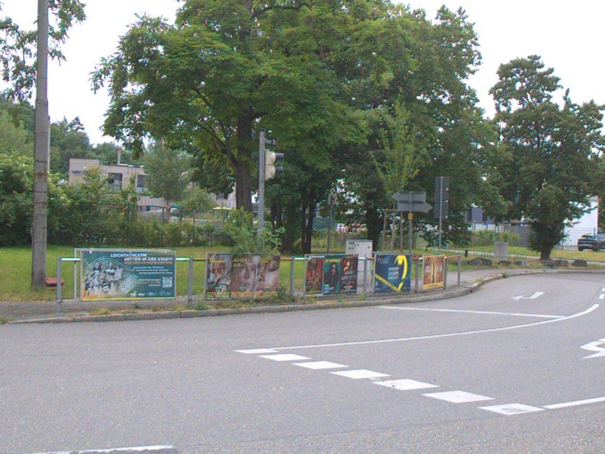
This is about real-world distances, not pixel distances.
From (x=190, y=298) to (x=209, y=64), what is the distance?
6.72 metres

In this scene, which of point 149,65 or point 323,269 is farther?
point 149,65

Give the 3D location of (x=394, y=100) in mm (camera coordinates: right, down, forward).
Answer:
(4213, -5538, 41633)

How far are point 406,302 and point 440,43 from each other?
25729 millimetres

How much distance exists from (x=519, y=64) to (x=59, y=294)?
144 feet

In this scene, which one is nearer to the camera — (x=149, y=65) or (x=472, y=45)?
(x=149, y=65)

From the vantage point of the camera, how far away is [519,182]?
54.4m

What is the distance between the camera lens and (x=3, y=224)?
1480 inches

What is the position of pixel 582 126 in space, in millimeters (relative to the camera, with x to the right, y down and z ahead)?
(16294, -5589, 53462)

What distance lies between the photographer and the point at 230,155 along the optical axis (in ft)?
81.1

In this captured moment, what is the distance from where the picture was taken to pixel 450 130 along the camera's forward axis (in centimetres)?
4755

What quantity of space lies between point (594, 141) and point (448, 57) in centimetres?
1657

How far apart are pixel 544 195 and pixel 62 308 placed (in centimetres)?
4005

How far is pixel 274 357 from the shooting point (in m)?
11.0

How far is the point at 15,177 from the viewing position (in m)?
36.1

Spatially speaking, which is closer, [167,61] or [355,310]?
[355,310]

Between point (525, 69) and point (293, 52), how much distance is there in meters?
35.3

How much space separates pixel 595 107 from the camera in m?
53.5

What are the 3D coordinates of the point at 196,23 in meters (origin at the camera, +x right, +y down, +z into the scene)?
(-2.76, -5.07, 23.42)

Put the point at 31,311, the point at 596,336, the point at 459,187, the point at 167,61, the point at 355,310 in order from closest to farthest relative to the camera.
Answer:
the point at 596,336
the point at 31,311
the point at 355,310
the point at 167,61
the point at 459,187

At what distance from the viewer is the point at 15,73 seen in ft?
74.3

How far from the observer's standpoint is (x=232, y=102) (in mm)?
24582

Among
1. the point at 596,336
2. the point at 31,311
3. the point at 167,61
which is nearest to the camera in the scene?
the point at 596,336
